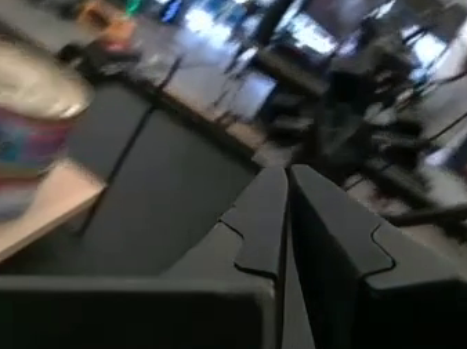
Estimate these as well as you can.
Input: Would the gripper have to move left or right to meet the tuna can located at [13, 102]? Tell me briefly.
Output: Relative to the gripper, the tuna can located at [13, 102] is on the left.
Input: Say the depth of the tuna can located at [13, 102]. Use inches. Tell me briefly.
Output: The range from the camera to the tuna can located at [13, 102] is 9.6 inches.
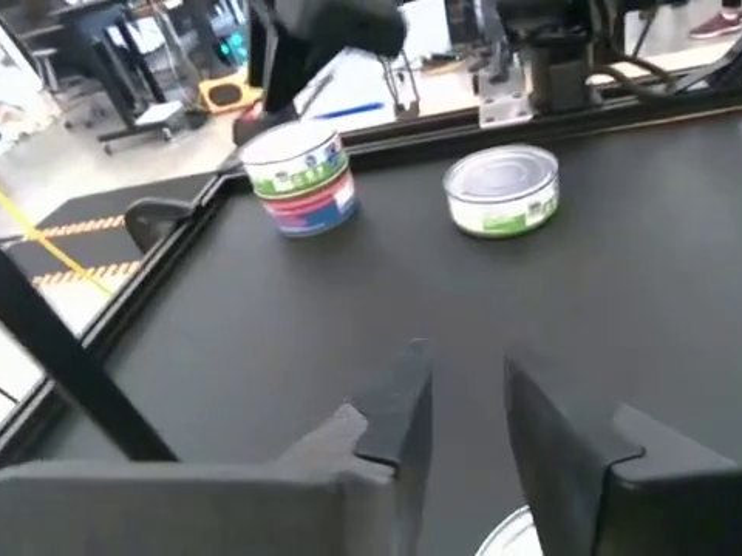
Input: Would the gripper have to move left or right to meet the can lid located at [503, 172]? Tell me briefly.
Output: Relative to the gripper, the can lid located at [503, 172] is on the right.
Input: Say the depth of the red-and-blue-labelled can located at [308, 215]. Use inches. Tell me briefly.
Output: The range from the camera to the red-and-blue-labelled can located at [308, 215] is 16.7 inches.
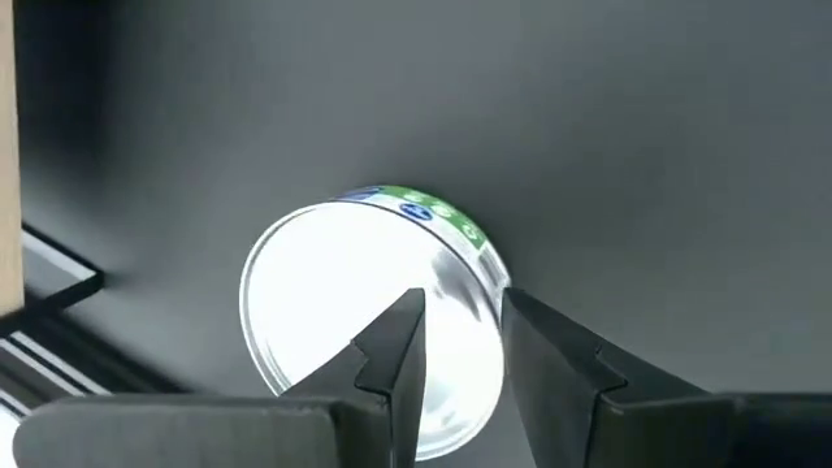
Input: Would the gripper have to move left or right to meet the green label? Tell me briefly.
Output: Relative to the gripper, the green label is on the left.
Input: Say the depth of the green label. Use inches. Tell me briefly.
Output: The range from the camera to the green label is 5.0 inches.
